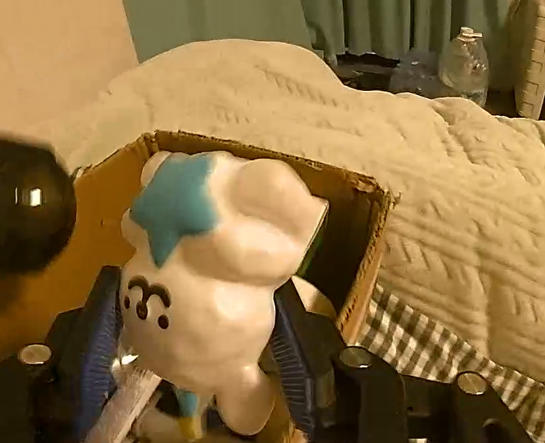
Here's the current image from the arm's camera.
The blue star seen at (179,201) and the cream knitted blanket seen at (492,205): which is further from the camera? cream knitted blanket
Compute the norm of the vector from the spot at (296,51) to the blue star seen at (179,201). In cm, please. 73.4
Which is the far one, the spot at (499,106) or the spot at (192,318)? spot at (499,106)
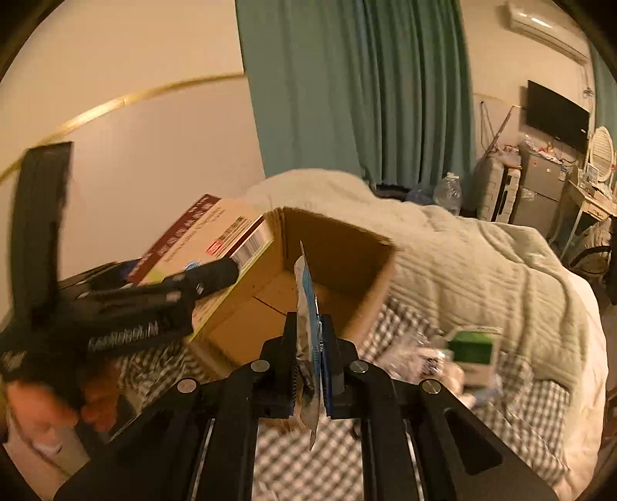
The cardboard box seen at (347,247) and the green packet seen at (472,347): which is further from the camera? cardboard box
Compute the norm of the vector from the green packet seen at (472,347) to the cardboard box seen at (347,247). In cm, please. 26.1
Which is the far one, the spot at (466,299) or the spot at (329,380)? spot at (466,299)
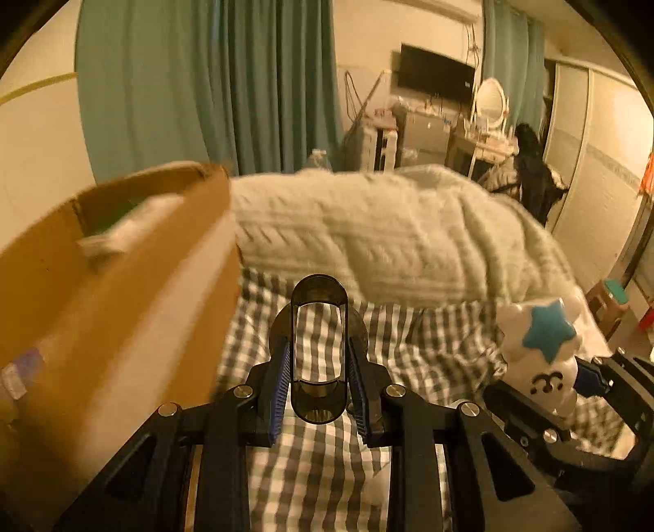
The dark wall-mounted screen seen at (437,80) and the checked cloth seen at (409,340): which is further from the camera? dark wall-mounted screen
Compute the norm of the vector from the dark wall-mounted screen seen at (437,80) to the checked cloth seen at (409,340). In cm, please. 224.9
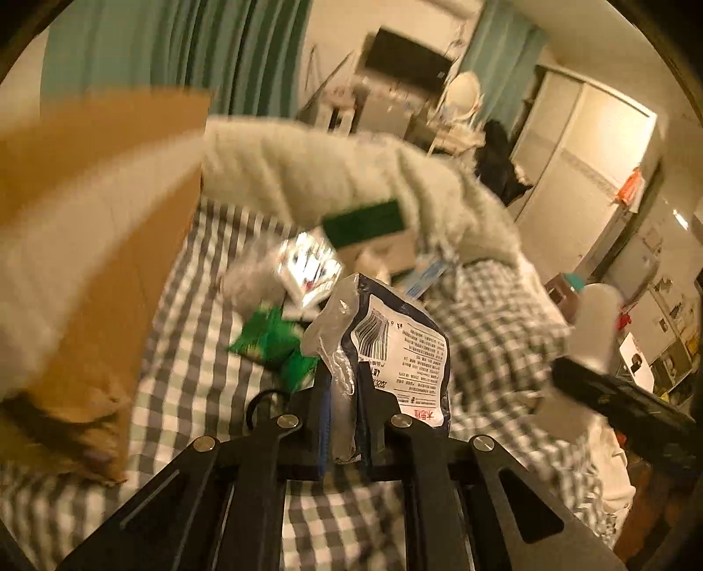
The spot at (315,301) and the green wrapper seen at (272,343): which is further from the camera? spot at (315,301)
Compute the norm of the vector from the white barcode label seen at (395,346) to the green wrapper seen at (272,343). In cm, please. 9.3
